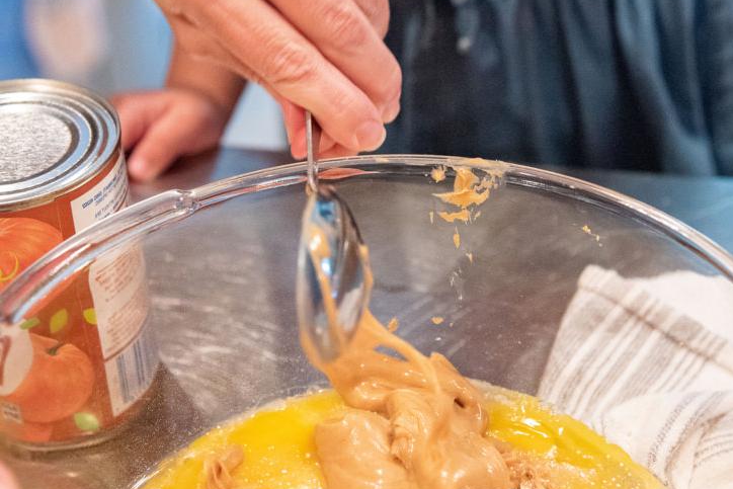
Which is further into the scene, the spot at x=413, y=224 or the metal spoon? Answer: Between the metal spoon and the spot at x=413, y=224, the one that lies farther from the camera is the spot at x=413, y=224.
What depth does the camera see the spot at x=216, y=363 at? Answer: By my estimate, the spot at x=216, y=363 is 733 mm from the camera.
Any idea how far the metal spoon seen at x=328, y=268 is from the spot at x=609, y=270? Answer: Between the metal spoon seen at x=328, y=268 and the spot at x=609, y=270, the distance is 180 mm.
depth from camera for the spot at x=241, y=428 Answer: Seen from the camera, the spot at x=241, y=428 lies at a depth of 696 mm.
